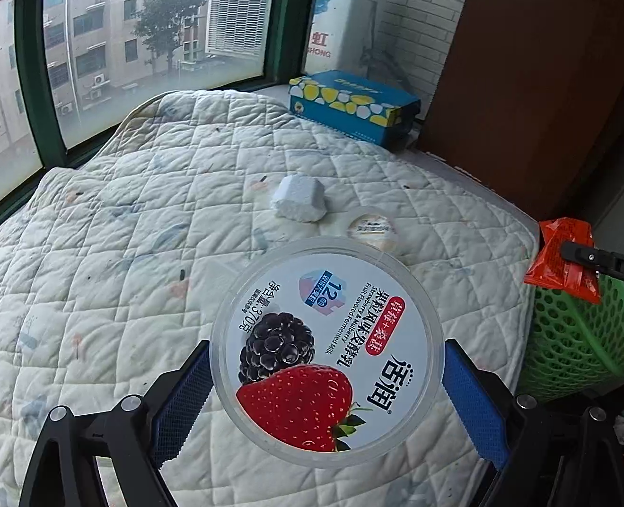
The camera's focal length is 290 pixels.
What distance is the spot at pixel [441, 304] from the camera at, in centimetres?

28.5 centimetres.

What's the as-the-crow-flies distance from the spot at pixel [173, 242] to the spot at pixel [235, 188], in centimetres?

11.5 centimetres.

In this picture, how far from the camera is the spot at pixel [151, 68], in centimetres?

45.4 centimetres.

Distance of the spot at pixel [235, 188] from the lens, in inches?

14.7 inches.

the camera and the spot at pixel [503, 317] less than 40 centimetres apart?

Yes.

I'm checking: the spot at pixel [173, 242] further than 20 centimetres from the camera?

Yes.

